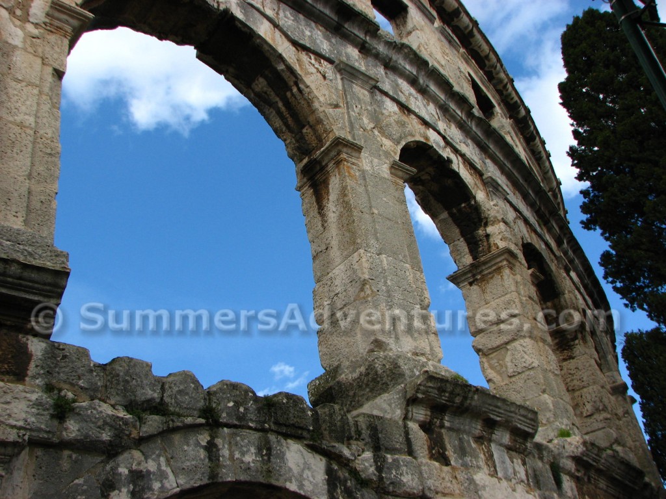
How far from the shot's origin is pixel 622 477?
6.97m

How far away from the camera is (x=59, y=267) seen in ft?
11.9

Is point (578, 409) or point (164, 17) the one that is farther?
point (578, 409)

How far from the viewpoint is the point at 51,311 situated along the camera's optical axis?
3.55m

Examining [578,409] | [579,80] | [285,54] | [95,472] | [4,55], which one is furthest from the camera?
[579,80]

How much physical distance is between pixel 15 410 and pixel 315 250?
3119mm

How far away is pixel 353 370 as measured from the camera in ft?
16.5

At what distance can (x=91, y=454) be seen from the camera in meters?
3.31

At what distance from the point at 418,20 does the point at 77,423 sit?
7843mm

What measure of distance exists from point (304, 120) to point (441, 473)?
3.34 meters

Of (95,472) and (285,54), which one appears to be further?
(285,54)

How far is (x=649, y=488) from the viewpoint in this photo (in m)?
7.66

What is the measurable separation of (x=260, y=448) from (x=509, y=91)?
9.51 metres

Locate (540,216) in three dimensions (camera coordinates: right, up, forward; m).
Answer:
(2.99, 0.47, 10.48)

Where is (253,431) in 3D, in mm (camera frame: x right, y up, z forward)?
(-424, -971, 3875)

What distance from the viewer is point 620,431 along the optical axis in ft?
28.3

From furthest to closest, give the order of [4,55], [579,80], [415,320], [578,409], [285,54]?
[579,80], [578,409], [285,54], [415,320], [4,55]

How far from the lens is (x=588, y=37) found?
11.1m

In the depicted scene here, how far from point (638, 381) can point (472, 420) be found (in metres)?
5.68

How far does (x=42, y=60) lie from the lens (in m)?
4.58

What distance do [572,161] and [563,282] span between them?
193 centimetres

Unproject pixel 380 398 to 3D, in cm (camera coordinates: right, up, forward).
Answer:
(32, -99, 483)
